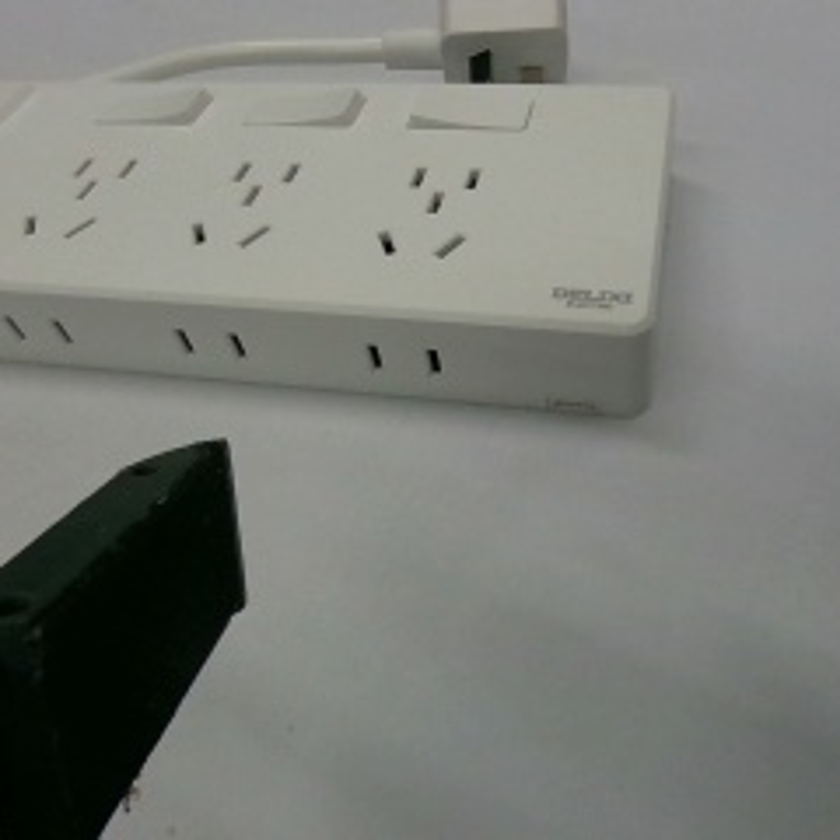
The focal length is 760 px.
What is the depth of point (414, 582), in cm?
13.7
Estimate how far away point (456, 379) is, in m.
0.16
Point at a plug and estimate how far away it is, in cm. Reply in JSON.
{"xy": [505, 36], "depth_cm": 20.4}
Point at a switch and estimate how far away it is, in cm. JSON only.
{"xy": [330, 106], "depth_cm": 19.1}
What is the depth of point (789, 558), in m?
0.13
